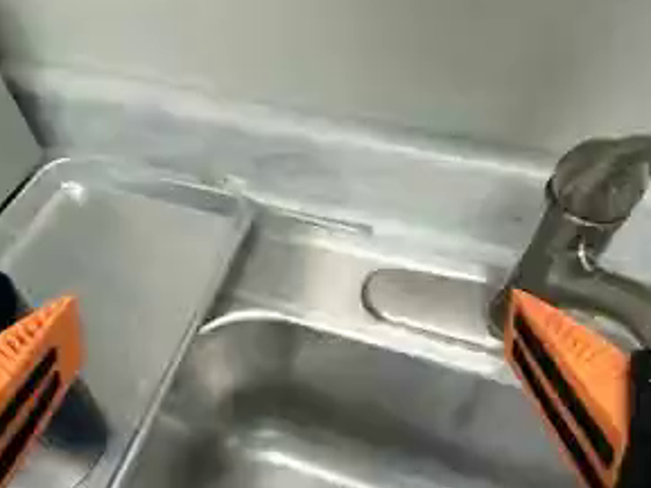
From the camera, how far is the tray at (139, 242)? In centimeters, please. 51.4 centimeters
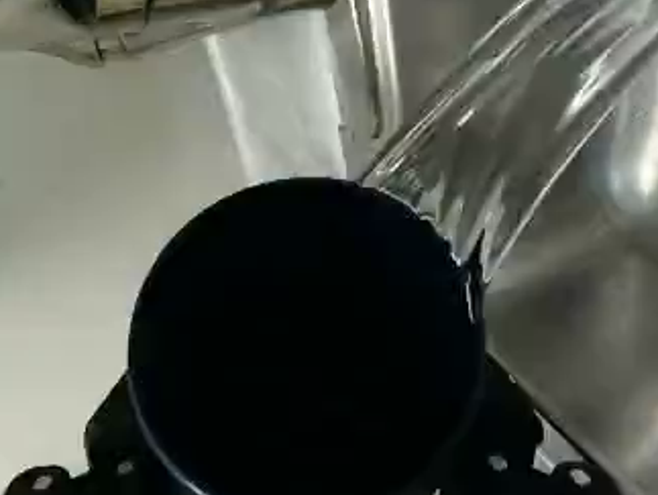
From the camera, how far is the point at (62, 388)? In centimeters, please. 51.9 centimeters
